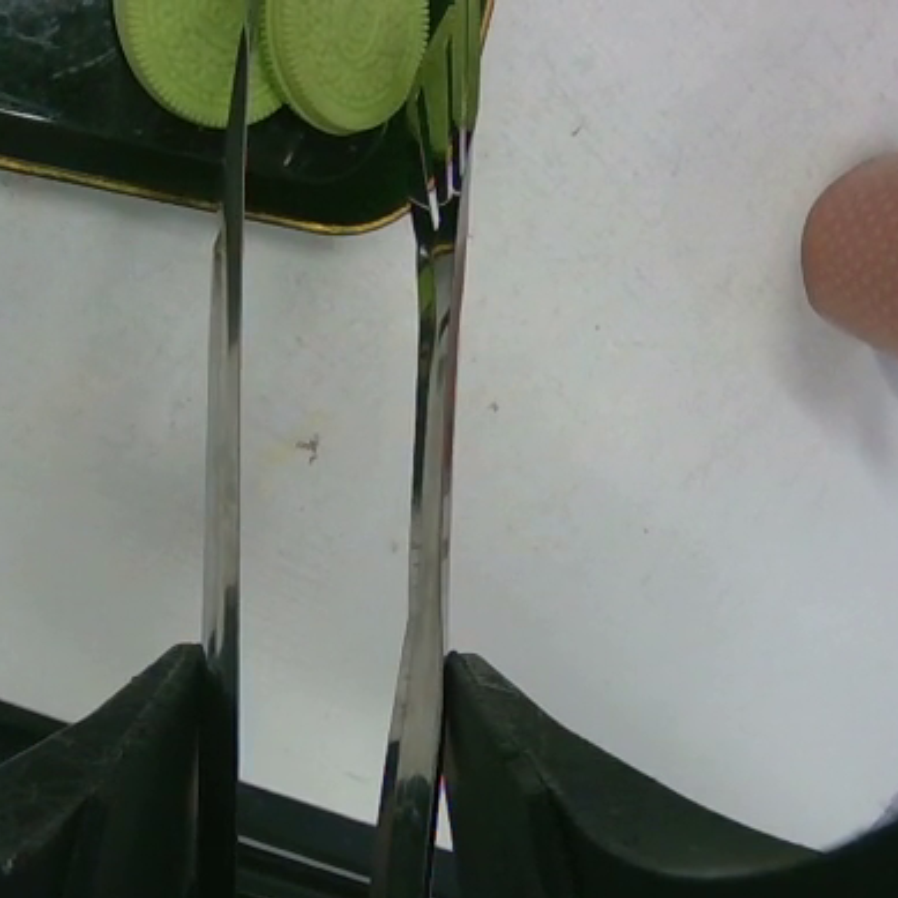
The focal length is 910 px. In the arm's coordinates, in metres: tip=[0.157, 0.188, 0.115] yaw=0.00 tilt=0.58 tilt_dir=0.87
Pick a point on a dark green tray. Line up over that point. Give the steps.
Dark green tray: pixel (19, 86)
Where the gripper would land: (164, 452)
Error right in the image ≈ -0.026 m
Error up in the image ≈ 0.088 m
Image right, in the arm's axes = (cos(yaw), sin(yaw)) = (cos(0.00), sin(0.00)) = (1.000, 0.000)
Image up, in the arm's axes = (-sin(yaw), cos(yaw)) = (0.000, 1.000)
Move = error right · image right + error up · image up = -0.026 · (1.000, 0.000) + 0.088 · (0.000, 1.000) = (-0.026, 0.088) m
Target = tip + move = (0.157, 0.188) + (-0.026, 0.088) = (0.131, 0.276) m
Length of the move = √((-0.026)² + 0.088²) = 0.092 m
Lined up before moving (within 0.02 m)? 0.092 ≥ 0.02, so no
